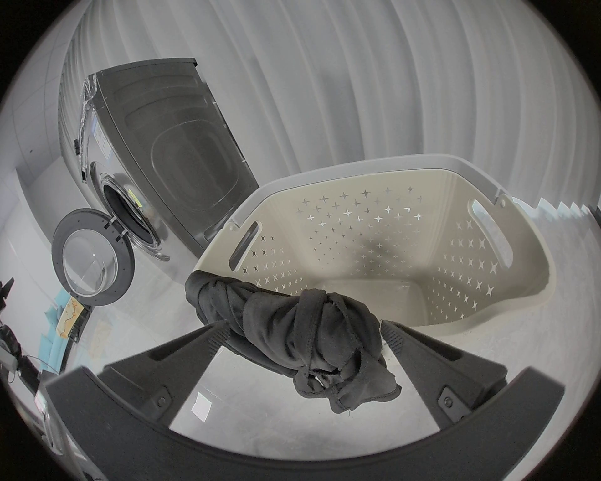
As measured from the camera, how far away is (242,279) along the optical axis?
0.27 meters

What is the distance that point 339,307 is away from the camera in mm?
120

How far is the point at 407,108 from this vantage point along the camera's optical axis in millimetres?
338

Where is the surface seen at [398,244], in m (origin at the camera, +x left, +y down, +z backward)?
(-0.220, 0.010, -0.336)

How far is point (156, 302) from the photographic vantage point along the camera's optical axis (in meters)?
0.77

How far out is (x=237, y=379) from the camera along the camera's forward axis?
0.37m

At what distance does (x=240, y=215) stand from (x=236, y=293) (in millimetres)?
173

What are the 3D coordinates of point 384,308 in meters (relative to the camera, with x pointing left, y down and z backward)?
(-0.228, 0.188, -0.396)

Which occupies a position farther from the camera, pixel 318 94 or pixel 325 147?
pixel 325 147

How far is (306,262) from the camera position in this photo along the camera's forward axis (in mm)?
450

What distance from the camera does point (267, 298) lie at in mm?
143

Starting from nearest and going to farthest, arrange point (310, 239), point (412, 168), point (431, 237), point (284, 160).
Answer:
point (412, 168) < point (431, 237) < point (310, 239) < point (284, 160)

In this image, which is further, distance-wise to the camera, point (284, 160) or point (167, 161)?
point (284, 160)

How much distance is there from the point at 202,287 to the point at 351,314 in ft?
0.47

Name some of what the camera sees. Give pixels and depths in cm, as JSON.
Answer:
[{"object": "crumpled black cloth garment", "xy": [281, 323], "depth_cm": 12.4}]

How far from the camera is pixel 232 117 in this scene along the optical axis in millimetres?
483

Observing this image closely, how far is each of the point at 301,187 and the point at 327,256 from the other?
0.686 feet

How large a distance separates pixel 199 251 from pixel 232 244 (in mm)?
232
